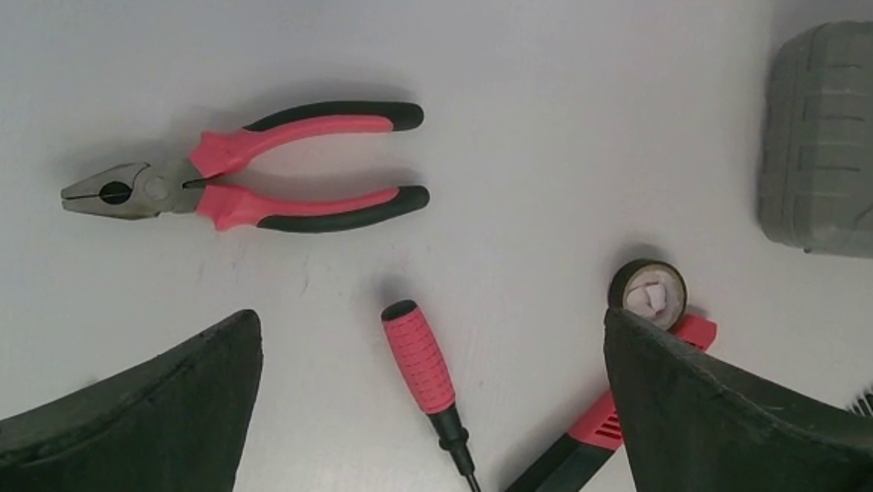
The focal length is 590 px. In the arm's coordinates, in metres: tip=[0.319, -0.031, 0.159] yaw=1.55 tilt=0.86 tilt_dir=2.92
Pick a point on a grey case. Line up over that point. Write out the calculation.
Grey case: at (839, 169)
Spot straight below the gripper: (370, 279)
Error right in the image ≈ 0.240 m
Error up in the image ≈ 0.053 m
Image right, in the arm's axes = (cos(yaw), sin(yaw)) = (cos(1.55), sin(1.55)) = (0.021, 1.000)
Image up, in the arm's axes = (-sin(yaw), cos(yaw)) = (-1.000, 0.021)
Move = error right * image right + error up * image up = 0.240 * (0.021, 1.000) + 0.053 * (-1.000, 0.021) = (-0.048, 0.241) m
New position = tip + move = (0.319, -0.031) + (-0.048, 0.241) = (0.271, 0.210) m
Length of the move = sqrt((-0.048)^2 + 0.241^2) = 0.246 m
Lined up to begin with (within 0.02 m)? 0.246 >= 0.02, so no
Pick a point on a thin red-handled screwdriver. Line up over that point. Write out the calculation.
Thin red-handled screwdriver: at (416, 353)
Spot straight below the gripper: (370, 279)
Error right in the image ≈ 0.020 m
Error up in the image ≈ -0.036 m
Image right, in the arm's axes = (cos(yaw), sin(yaw)) = (cos(1.55), sin(1.55)) = (0.021, 1.000)
Image up, in the arm's axes = (-sin(yaw), cos(yaw)) = (-1.000, 0.021)
Move = error right * image right + error up * image up = 0.020 * (0.021, 1.000) + (-0.036) * (-1.000, 0.021) = (0.036, 0.019) m
New position = tip + move = (0.319, -0.031) + (0.036, 0.019) = (0.355, -0.012) m
Length of the move = sqrt(0.036^2 + 0.019^2) = 0.041 m
Lined up to begin with (within 0.02 m)? 0.041 >= 0.02, so no
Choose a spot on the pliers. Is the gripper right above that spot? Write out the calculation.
Pliers: at (139, 190)
Spot straight below the gripper: (370, 279)
Error right in the image ≈ -0.101 m
Error up in the image ≈ 0.042 m
Image right, in the arm's axes = (cos(yaw), sin(yaw)) = (cos(1.55), sin(1.55)) = (0.021, 1.000)
Image up, in the arm's axes = (-sin(yaw), cos(yaw)) = (-1.000, 0.021)
Move = error right * image right + error up * image up = -0.101 * (0.021, 1.000) + 0.042 * (-1.000, 0.021) = (-0.044, -0.100) m
New position = tip + move = (0.319, -0.031) + (-0.044, -0.100) = (0.275, -0.131) m
Length of the move = sqrt((-0.044)^2 + (-0.100)^2) = 0.109 m
Lined up (within 0.02 m)? 0.109 >= 0.02, so no
